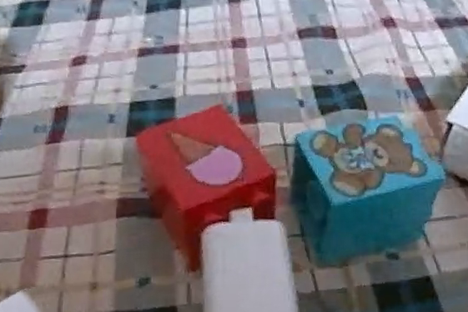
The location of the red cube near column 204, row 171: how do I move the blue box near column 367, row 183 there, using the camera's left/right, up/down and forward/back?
Left 48 mm, up 4 mm and forward 4 mm.
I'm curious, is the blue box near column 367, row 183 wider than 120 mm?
No.
